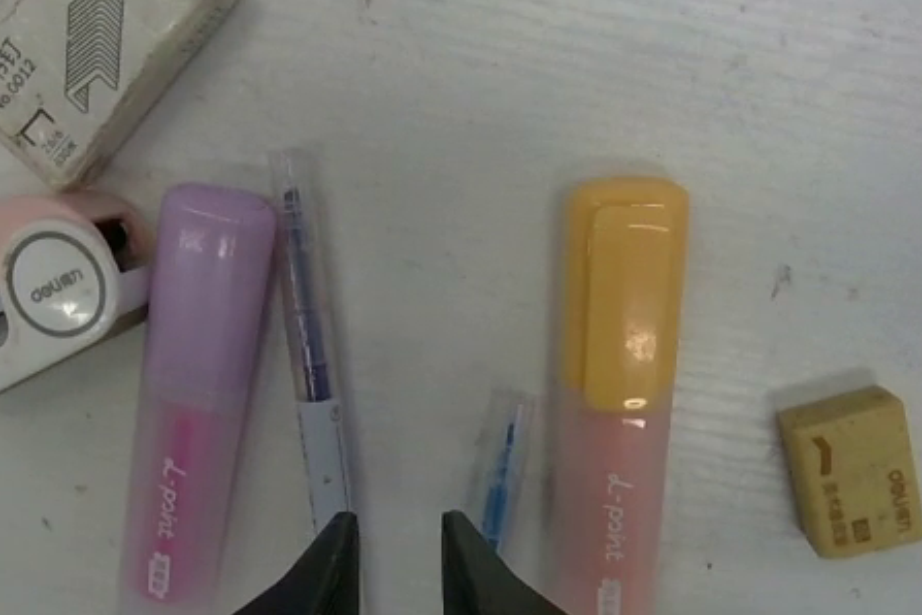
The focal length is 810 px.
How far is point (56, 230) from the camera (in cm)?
15.5
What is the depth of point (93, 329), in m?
0.16
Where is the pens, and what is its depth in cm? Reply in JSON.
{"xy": [316, 395], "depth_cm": 18.2}
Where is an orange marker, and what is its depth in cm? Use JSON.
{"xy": [617, 395], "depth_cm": 16.3}
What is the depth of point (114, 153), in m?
0.17
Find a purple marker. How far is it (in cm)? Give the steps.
Position in the image: (196, 415)
Endpoints: (136, 415), (247, 426)
Size in pixels = √((247 - 136)² + (426 - 415)²) = 112 px
Actual size ≈ 2.4 cm
Depth = focal length · actual size / size in pixels = 810 · 2.4 / 112 = 17.4 cm
